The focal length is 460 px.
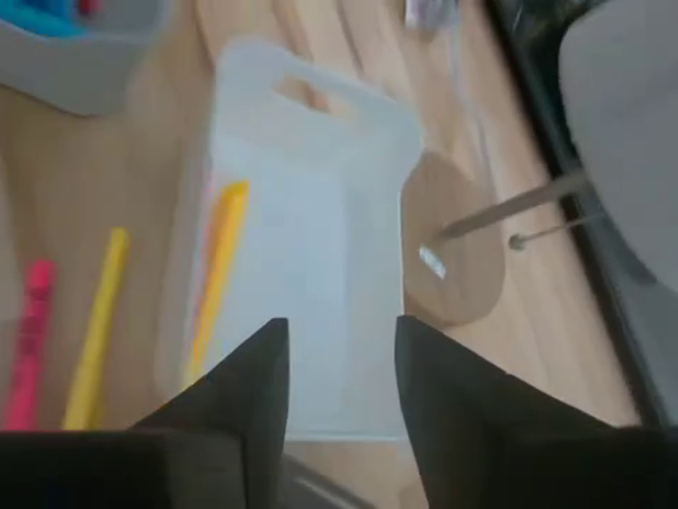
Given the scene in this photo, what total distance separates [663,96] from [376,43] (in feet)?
0.973

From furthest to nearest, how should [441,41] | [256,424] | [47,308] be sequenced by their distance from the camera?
[441,41]
[47,308]
[256,424]

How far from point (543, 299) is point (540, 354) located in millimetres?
59

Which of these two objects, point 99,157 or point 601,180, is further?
point 99,157

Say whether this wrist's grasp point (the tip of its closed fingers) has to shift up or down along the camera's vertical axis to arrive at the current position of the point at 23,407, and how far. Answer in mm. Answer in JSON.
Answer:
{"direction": "down", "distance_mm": 49}

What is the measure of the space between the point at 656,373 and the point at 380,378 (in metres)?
0.404

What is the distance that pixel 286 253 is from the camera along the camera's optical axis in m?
0.306

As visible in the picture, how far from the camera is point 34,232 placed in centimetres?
22.2

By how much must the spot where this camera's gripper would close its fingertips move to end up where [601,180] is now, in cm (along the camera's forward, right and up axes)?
(9.5, 11.0, 5.1)

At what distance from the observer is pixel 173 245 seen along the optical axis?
260 millimetres

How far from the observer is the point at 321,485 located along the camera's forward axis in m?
0.199

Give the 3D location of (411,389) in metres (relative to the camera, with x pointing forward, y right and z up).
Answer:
(0.094, 0.015, -0.027)

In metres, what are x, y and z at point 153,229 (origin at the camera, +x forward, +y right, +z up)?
(0.259, -0.109, 0.014)

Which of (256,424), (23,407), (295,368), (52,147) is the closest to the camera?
(256,424)

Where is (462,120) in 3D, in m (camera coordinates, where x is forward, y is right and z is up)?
(0.477, 0.125, 0.136)

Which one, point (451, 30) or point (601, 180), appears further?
point (451, 30)

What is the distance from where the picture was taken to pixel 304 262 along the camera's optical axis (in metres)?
0.313

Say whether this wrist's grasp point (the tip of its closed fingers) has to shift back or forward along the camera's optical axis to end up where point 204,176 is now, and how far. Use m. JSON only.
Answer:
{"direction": "forward", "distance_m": 0.093}

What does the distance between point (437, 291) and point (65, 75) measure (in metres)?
0.266

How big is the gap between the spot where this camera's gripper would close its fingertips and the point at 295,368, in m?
0.187

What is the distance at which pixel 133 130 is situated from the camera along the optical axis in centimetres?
26.9

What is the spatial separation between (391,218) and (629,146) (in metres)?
0.139

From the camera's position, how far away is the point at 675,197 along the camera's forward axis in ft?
0.619

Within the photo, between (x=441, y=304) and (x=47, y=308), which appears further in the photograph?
(x=441, y=304)

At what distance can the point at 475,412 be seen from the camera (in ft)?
0.225

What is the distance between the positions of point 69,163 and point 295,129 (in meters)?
0.140

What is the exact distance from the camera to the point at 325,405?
0.290 meters
